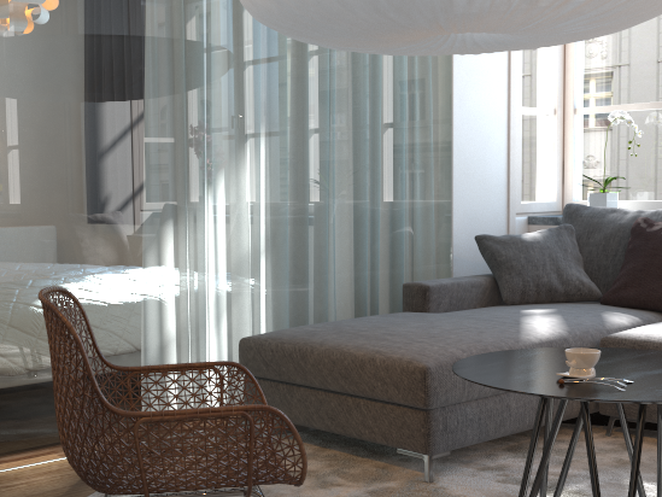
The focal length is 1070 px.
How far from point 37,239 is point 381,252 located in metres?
1.81

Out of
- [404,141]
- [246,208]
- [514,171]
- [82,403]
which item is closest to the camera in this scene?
[82,403]

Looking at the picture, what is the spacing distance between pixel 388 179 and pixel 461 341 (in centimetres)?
141

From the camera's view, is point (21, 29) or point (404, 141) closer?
point (21, 29)

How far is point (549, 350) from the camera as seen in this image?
11.0 ft

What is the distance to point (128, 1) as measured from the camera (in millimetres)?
3996

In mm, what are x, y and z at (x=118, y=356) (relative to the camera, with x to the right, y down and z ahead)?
(-810, 412, 4011)

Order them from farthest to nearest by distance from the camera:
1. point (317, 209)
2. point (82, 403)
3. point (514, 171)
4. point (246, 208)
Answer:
point (514, 171) > point (317, 209) > point (246, 208) > point (82, 403)

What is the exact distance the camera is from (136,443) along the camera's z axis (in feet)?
8.52

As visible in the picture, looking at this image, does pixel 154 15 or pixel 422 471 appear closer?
pixel 422 471

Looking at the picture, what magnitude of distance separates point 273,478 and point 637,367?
1.08 m

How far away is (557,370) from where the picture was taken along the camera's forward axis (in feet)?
9.83

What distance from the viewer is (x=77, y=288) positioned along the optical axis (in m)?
3.87

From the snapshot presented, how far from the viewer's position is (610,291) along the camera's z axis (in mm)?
4846

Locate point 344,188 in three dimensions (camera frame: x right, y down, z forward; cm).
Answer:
(6, -27, 484)

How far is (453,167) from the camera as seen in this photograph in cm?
538

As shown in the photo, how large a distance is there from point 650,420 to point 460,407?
86 centimetres

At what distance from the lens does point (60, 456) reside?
3843 mm

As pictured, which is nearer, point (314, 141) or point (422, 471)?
point (422, 471)

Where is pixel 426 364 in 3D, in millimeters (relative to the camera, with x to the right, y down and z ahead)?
(310, 383, 3530)

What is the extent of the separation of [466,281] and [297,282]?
31.3 inches

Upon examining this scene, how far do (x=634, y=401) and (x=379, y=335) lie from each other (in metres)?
1.47

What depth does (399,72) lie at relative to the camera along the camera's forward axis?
5073 millimetres
